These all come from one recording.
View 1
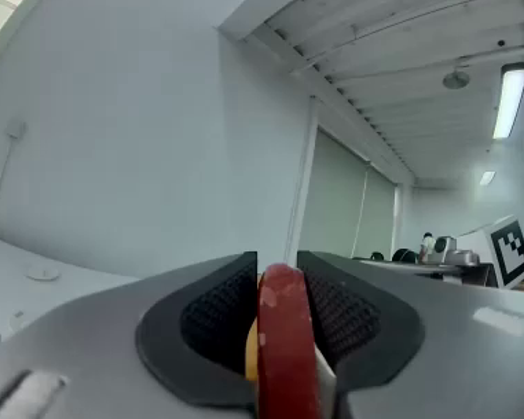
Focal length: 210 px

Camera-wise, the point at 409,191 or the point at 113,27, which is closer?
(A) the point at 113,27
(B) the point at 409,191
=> A
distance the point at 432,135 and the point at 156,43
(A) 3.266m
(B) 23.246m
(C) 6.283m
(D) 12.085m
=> A
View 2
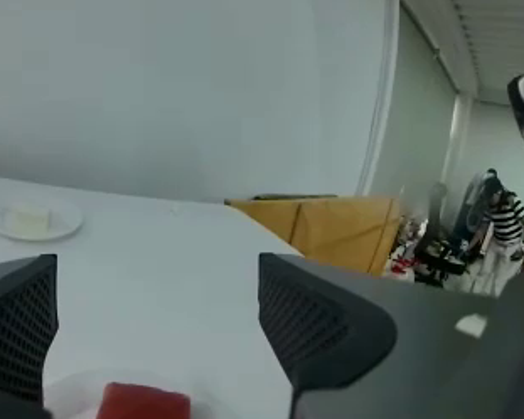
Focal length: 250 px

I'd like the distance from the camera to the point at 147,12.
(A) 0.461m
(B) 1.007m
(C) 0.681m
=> A
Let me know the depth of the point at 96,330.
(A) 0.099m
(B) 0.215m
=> B
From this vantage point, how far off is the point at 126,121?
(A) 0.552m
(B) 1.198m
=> A
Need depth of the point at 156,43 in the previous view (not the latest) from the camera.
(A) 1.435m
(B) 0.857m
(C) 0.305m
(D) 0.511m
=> B
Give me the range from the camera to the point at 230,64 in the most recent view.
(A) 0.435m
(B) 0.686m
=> B
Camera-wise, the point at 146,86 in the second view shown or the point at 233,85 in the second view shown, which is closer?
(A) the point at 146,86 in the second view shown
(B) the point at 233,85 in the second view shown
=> A
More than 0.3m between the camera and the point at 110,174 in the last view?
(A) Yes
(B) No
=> A
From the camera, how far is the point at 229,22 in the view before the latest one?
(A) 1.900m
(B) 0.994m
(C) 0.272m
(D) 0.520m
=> B
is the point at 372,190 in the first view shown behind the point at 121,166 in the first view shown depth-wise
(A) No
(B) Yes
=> B
